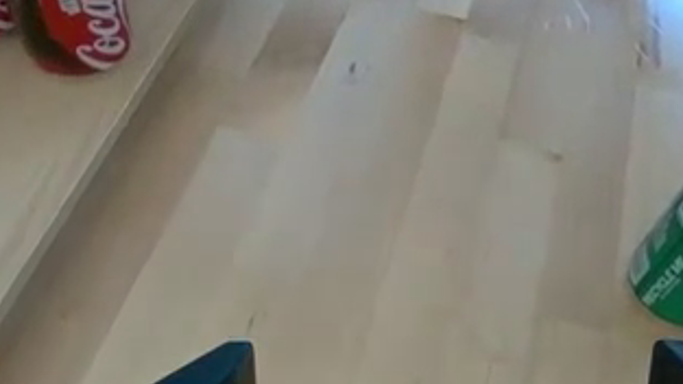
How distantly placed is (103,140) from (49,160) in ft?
0.106

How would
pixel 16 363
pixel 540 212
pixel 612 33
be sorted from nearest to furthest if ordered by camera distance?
pixel 16 363, pixel 540 212, pixel 612 33

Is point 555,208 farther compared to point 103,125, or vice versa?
point 555,208

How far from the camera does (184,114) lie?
0.504 m

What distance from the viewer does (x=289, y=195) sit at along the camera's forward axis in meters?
0.468

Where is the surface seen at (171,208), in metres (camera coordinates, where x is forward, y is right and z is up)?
(0.456, -0.107, -0.011)

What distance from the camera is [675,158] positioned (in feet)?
1.663

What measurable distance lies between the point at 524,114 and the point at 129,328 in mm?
313

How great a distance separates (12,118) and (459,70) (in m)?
0.311

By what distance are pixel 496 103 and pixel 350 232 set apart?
162 millimetres

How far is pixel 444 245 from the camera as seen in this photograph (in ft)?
1.477

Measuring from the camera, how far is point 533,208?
472 mm

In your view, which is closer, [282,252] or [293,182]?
[282,252]

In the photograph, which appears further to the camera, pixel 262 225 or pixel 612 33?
pixel 612 33

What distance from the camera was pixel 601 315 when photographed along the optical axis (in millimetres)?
426

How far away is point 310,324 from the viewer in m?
0.413

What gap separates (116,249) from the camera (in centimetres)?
43.7

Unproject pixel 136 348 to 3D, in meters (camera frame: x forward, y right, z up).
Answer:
(0.399, -0.115, -0.089)

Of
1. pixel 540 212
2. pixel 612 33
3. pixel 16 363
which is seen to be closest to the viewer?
pixel 16 363

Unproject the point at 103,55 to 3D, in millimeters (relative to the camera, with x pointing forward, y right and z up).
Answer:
(446, -144, 82)

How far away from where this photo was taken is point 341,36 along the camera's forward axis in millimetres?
561

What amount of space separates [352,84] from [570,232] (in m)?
0.192

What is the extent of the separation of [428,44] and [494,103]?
0.247 feet
